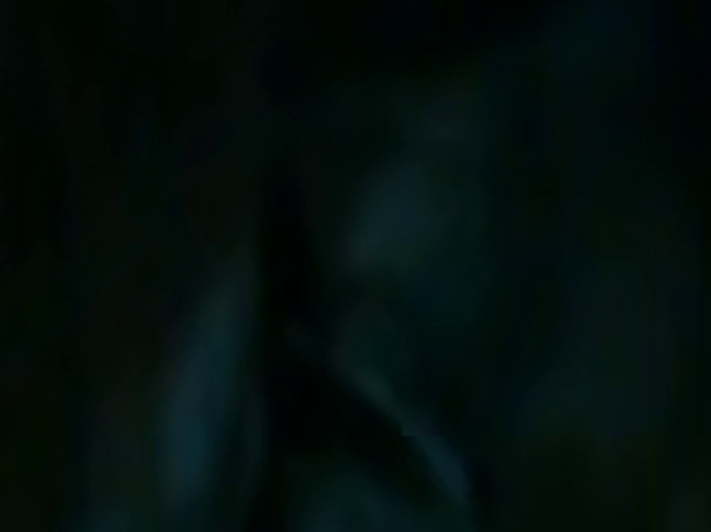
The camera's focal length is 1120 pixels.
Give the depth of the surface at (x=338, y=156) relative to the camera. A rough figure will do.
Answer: 14 centimetres
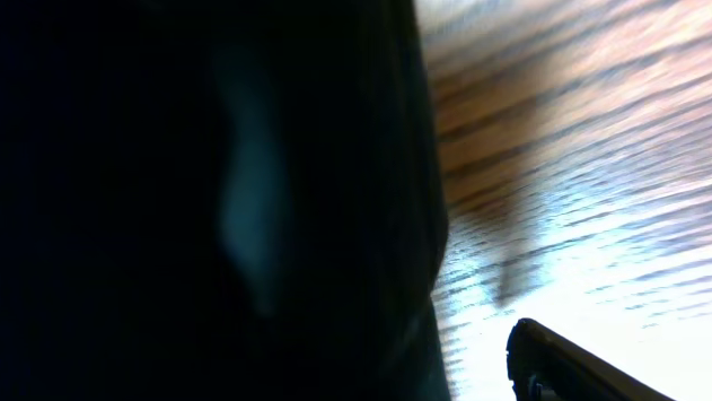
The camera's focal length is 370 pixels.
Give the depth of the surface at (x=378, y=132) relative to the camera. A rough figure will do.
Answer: 9 centimetres
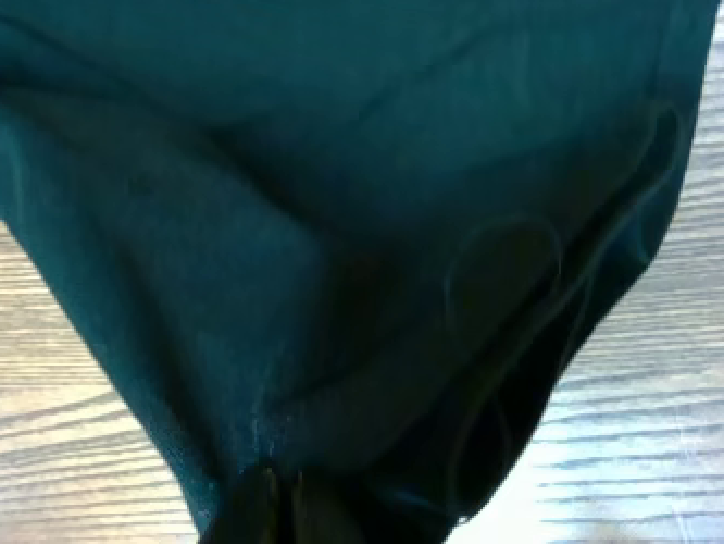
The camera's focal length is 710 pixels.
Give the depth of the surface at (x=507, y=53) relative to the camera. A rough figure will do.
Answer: 29 centimetres
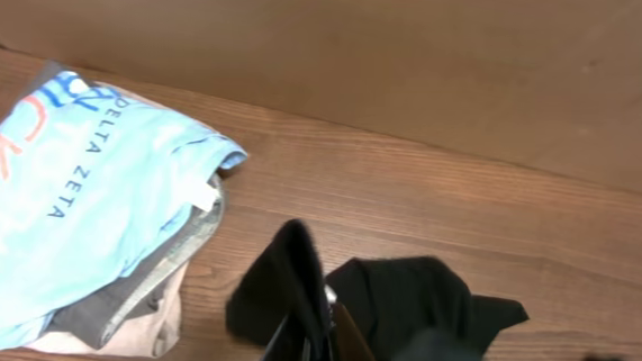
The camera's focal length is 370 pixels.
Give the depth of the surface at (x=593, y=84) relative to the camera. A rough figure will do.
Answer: 42 centimetres
